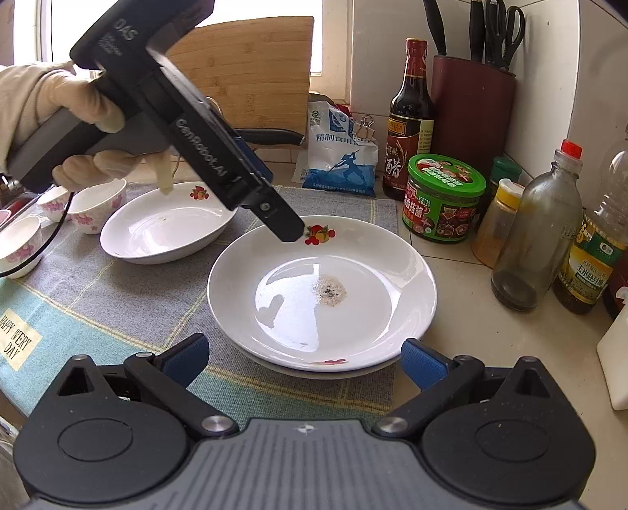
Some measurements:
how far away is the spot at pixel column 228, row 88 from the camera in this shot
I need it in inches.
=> The depth is 17.6 inches.
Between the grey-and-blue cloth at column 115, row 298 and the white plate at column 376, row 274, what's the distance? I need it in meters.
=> About 0.266 meters, straight-line.
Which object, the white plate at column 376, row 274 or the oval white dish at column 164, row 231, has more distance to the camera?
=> I'd go with the oval white dish.
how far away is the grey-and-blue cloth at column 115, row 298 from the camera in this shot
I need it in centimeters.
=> 25.7 centimeters, roughly.
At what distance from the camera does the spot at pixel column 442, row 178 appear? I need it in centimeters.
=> The depth is 32.1 centimeters.
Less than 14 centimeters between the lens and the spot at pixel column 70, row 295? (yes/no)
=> No
